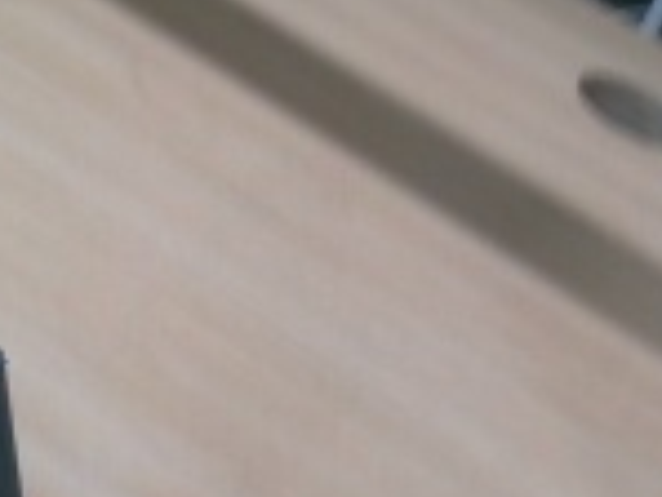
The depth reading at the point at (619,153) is 25.1 centimetres.
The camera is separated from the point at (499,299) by 18.7 centimetres.
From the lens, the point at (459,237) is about 20.0 centimetres away.
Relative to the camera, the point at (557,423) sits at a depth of 16.4 centimetres.
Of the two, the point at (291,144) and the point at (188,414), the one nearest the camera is the point at (188,414).
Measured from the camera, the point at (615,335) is 19.0 centimetres away.
